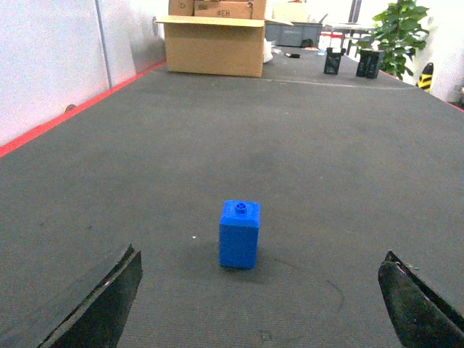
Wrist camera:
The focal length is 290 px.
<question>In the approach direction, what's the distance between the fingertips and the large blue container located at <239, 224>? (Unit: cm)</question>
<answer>18.0</answer>
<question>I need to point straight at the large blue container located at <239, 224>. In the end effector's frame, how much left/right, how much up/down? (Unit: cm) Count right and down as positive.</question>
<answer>-0.6, 13.7</answer>
